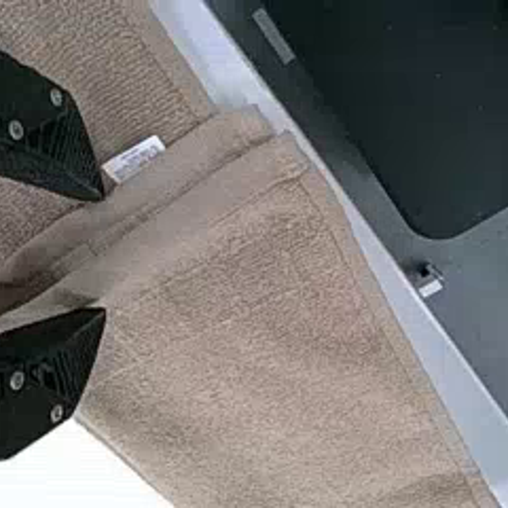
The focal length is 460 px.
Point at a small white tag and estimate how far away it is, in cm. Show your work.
Pixel: (125, 164)
Edge pixels: (110, 175), (159, 142)
Size in the image = sqrt((159 - 110)**2 + (175 - 142)**2) = 59 px
True size ~ 2.6 cm
Depth = focal length * true size / size in the image = 460 * 2.6 / 59 = 20.3 cm
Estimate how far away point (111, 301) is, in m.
0.209
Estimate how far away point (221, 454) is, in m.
0.269
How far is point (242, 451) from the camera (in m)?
0.269
